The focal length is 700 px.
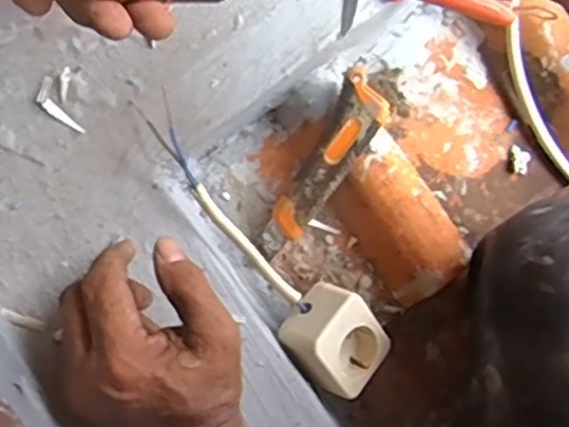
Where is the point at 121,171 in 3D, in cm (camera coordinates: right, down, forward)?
(-10.9, -2.8, 46.7)

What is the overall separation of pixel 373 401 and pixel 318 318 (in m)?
0.120

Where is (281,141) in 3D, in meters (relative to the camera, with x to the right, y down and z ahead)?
(-0.003, -0.058, 0.562)

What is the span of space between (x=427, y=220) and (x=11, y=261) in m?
0.302

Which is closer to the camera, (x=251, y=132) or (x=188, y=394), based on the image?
(x=188, y=394)

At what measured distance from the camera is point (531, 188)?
0.589 metres

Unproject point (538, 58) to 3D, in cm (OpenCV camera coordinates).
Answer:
(20.3, -12.4, 57.1)

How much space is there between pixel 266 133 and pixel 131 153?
0.434 feet

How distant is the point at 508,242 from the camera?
0.471 metres

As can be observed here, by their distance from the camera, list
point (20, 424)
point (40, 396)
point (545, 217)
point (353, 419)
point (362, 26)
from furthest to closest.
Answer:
point (353, 419)
point (362, 26)
point (545, 217)
point (40, 396)
point (20, 424)

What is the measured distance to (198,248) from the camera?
0.479m

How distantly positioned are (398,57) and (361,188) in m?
0.124

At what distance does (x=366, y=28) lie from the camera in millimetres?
518

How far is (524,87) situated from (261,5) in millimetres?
232

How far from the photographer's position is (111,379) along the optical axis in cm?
37.1

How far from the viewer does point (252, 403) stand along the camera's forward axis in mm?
471

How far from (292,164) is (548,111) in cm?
21.3

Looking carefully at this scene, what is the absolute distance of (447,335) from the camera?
567mm

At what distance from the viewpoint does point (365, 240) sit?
55.4 centimetres

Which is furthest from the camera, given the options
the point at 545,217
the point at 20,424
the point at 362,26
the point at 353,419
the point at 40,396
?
the point at 353,419

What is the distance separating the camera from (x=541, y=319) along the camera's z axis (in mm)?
439

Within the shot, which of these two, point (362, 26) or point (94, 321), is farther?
point (362, 26)

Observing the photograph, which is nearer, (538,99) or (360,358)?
(360,358)
